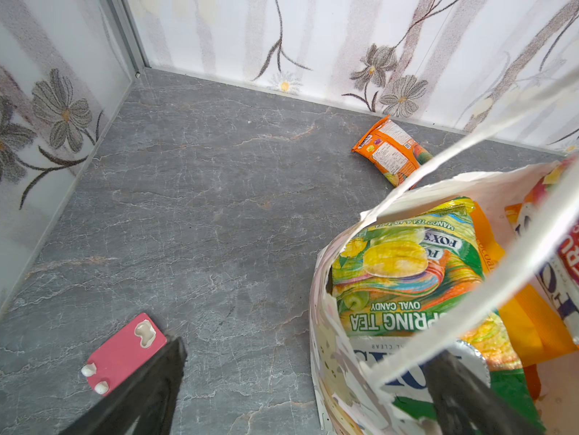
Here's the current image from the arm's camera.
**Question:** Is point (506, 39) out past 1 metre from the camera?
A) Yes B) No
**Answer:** B) No

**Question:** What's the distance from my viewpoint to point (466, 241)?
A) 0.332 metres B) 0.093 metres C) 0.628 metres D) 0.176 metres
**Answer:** D) 0.176 metres

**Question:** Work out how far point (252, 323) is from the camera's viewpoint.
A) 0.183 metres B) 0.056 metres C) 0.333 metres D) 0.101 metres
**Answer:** C) 0.333 metres

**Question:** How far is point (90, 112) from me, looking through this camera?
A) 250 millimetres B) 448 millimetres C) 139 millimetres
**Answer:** B) 448 millimetres

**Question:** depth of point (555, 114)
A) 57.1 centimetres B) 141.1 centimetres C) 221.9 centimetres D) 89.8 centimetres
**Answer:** A) 57.1 centimetres

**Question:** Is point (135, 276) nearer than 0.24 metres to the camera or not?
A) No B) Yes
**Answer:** A) No

